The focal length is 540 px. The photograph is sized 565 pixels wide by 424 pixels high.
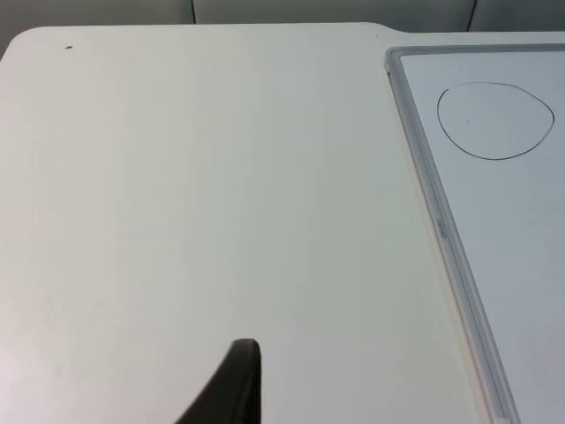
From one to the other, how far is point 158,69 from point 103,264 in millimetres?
294

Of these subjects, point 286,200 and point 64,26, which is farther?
point 64,26

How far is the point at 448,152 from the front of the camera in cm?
55.6

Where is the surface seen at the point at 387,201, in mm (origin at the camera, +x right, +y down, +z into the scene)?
(98, -19, 516)

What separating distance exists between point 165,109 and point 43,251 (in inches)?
8.49

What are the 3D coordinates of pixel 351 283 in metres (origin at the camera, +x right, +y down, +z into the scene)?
(0.056, 0.052, 0.454)

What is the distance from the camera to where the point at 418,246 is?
1.581ft

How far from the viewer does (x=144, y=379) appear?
396mm

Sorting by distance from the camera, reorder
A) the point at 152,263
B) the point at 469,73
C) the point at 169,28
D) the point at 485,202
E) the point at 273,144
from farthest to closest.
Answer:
the point at 169,28 → the point at 469,73 → the point at 273,144 → the point at 485,202 → the point at 152,263

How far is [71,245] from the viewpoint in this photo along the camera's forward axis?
478 mm

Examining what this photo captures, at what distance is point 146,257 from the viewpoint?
46.9 cm

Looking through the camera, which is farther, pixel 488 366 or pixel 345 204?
pixel 345 204

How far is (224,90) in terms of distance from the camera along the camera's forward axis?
0.630m

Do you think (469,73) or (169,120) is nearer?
(169,120)

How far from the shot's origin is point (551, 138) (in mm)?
570

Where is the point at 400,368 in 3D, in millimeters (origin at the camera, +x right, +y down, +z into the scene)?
(86, 110, 406)

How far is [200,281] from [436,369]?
0.199 m

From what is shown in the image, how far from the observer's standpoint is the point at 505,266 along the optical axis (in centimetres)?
46.3

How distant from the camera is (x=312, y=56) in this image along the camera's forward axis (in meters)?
0.678

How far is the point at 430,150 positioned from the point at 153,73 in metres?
0.337

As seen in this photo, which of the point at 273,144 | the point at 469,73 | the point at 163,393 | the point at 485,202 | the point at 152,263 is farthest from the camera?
the point at 469,73

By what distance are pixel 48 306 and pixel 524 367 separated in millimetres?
369

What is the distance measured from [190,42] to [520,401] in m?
0.553
